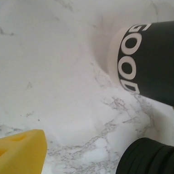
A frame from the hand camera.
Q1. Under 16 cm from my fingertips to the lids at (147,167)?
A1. yes

